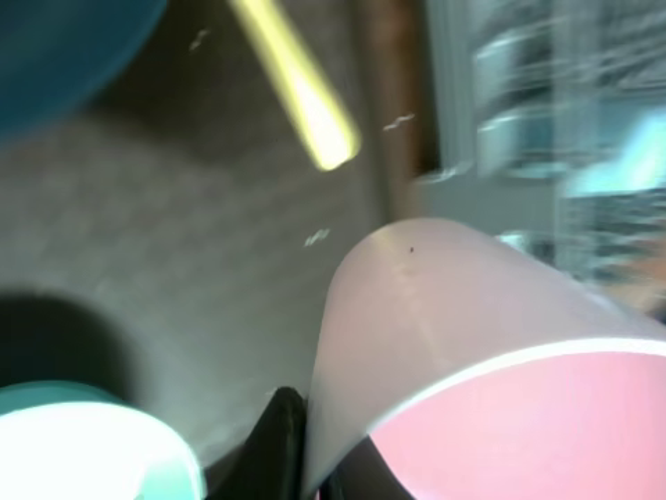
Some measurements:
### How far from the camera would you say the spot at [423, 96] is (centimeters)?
Roughly 28.6 centimeters.

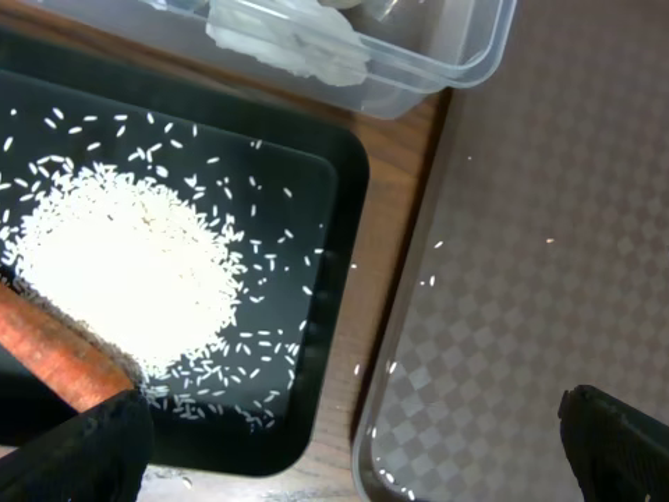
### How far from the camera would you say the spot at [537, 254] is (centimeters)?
Roughly 30.0 centimeters.

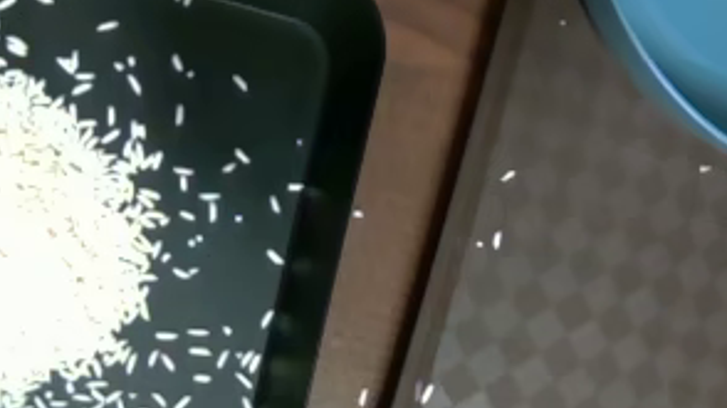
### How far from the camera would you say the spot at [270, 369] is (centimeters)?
Roughly 27.0 centimeters.

